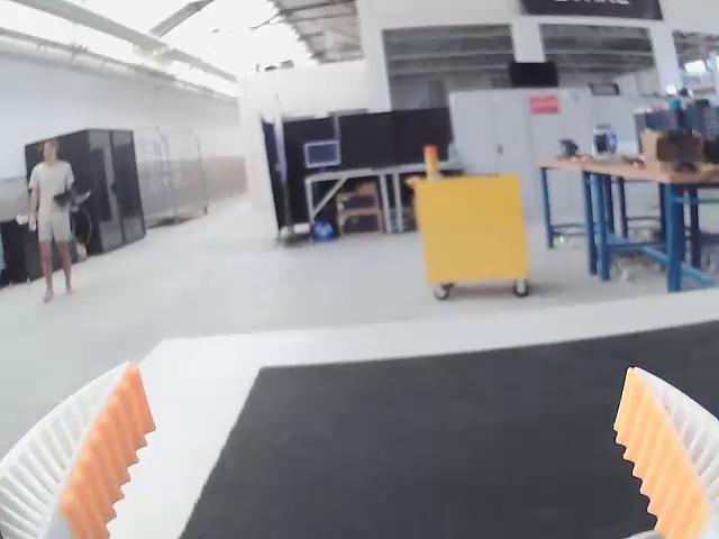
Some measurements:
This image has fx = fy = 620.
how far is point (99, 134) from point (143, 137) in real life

Best guess: 0.97 meters.

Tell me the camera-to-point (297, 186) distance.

Roughly 6.89 meters from the viewpoint.

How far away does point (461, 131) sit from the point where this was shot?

The depth is 6.92 meters.

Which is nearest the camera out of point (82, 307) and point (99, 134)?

Point (82, 307) is the nearer one.

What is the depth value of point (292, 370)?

Somewhere near 0.90 meters.

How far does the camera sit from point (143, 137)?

It's 7.62 meters away.

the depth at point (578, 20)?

6.86 meters from the camera.

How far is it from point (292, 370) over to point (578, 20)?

That's roughly 7.33 meters.

